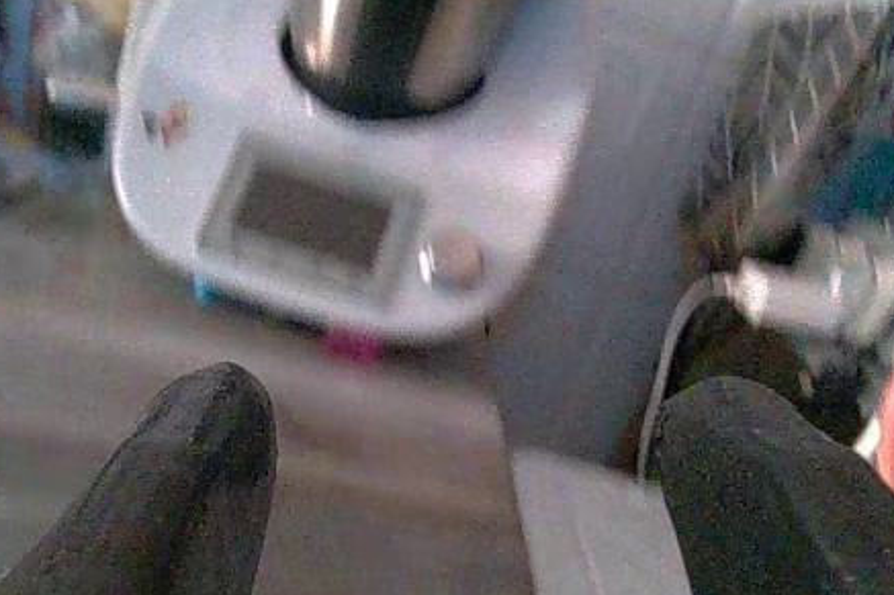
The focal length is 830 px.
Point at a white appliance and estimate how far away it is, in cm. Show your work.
Location: (395, 230)
Edge pixels: (124, 69), (573, 158)
Size in pixels = √((573 − 124)² + (158 − 69)²) = 458 px
Actual size ≈ 30.1 cm
Depth = focal length × actual size / size in pixels = 830 × 30.1 / 458 = 54.5 cm
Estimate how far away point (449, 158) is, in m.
0.55
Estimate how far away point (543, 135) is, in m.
0.56
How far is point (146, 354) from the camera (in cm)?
42.4
